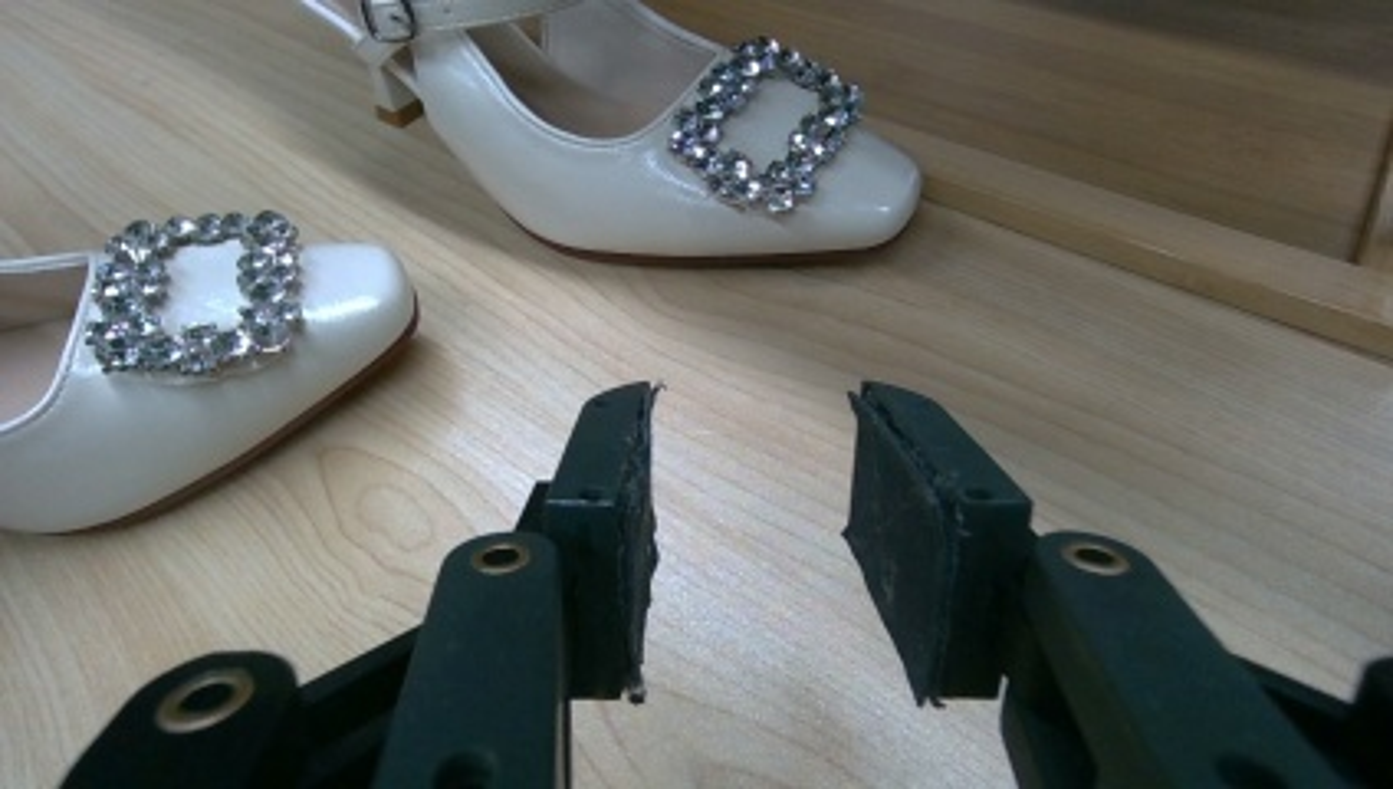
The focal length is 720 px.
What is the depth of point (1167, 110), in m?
0.240
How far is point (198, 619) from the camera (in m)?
0.160
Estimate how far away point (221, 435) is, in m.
0.166
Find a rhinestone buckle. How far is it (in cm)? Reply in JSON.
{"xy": [205, 350], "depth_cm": 15.7}
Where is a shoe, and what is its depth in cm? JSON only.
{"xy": [142, 402], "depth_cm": 15.5}
